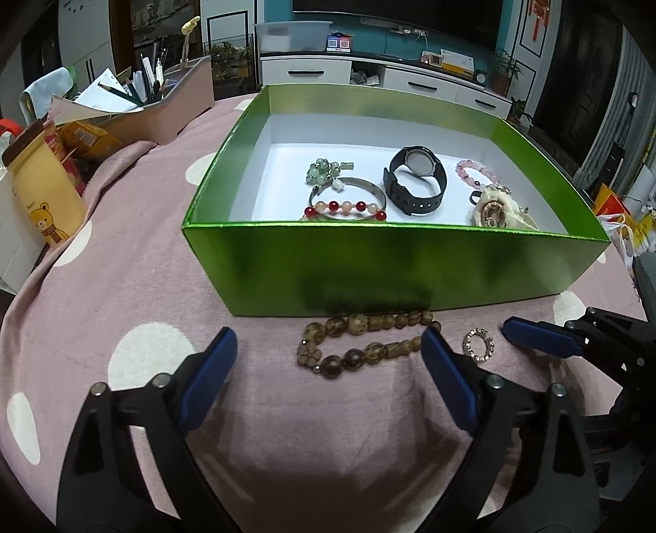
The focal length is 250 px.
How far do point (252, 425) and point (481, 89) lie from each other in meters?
2.304

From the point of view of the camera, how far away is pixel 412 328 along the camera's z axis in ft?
0.458

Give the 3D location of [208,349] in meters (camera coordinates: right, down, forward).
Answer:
(-0.048, 0.036, 0.089)

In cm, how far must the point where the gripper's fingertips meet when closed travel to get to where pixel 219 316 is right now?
6.5

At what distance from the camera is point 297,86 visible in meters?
0.205

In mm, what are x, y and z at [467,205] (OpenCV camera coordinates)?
(134, -52, 213)

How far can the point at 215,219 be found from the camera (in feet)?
0.362

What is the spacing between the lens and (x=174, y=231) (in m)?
0.176

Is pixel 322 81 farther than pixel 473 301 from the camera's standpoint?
Yes

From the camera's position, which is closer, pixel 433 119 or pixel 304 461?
pixel 304 461

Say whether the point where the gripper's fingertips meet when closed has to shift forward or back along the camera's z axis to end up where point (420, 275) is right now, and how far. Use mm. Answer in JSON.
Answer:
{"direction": "back", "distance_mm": 21}

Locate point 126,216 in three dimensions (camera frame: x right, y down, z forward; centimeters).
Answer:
(-19.7, -4.2, 18.6)

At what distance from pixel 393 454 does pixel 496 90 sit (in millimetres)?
2573

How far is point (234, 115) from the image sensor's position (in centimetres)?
32.7

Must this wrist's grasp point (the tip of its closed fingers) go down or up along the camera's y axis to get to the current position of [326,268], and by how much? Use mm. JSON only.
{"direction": "up", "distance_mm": 31}

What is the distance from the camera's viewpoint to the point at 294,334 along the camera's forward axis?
13.5 cm

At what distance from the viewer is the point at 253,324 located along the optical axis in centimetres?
13.6

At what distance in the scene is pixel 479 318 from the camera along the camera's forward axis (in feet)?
0.471

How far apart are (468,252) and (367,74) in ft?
6.258

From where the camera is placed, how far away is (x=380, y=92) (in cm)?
21.1

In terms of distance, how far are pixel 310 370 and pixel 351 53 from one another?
192.7 cm

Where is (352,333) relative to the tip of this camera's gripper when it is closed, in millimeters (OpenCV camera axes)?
(14, 6, 5)

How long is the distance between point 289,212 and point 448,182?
0.168 m

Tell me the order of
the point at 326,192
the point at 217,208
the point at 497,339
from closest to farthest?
the point at 217,208 → the point at 497,339 → the point at 326,192

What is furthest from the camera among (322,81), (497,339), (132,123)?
(322,81)

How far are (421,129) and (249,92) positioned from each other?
5.931ft

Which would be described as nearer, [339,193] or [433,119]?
[339,193]
